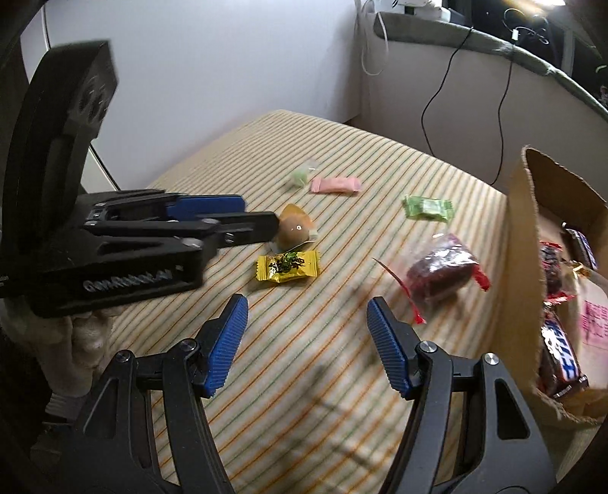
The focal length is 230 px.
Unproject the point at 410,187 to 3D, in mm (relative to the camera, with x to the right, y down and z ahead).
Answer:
(107, -53, 217)

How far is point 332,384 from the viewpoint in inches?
4.87

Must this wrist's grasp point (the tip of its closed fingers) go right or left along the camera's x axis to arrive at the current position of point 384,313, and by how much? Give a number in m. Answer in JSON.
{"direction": "right", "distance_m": 0.035}

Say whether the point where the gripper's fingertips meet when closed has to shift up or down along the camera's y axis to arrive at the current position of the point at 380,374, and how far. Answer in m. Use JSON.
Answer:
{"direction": "down", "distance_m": 0.048}

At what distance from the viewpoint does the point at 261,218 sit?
0.13 meters

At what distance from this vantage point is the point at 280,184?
0.24 meters

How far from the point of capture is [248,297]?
0.549 ft

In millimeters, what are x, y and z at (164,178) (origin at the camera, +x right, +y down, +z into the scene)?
(-211, -92, 295)

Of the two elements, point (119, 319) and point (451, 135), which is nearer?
point (119, 319)

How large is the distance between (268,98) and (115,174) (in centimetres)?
29.5

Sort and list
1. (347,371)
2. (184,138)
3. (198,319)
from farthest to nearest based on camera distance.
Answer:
(184,138), (198,319), (347,371)

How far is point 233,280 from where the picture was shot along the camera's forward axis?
178 millimetres

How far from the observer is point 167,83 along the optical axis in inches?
9.04

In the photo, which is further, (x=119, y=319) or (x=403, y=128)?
(x=403, y=128)

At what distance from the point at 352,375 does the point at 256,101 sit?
423 millimetres

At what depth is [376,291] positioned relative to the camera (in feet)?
0.52

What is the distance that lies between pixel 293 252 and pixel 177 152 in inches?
10.50

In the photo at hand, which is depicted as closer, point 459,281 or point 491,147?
point 459,281

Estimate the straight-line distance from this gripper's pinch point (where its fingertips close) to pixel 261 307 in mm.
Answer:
47

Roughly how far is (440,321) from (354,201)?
130 millimetres

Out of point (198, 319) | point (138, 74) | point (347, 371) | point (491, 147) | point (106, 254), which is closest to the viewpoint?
point (106, 254)

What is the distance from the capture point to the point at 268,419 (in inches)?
4.41

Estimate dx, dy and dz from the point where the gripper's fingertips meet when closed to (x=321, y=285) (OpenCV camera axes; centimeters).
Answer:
(1.0, -0.3, 3.8)

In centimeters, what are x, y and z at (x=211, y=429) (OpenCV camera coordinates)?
(-6.2, 12.6, 10.7)

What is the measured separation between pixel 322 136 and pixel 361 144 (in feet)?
0.18

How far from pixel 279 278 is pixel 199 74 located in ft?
1.05

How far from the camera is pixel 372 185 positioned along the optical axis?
0.23 m
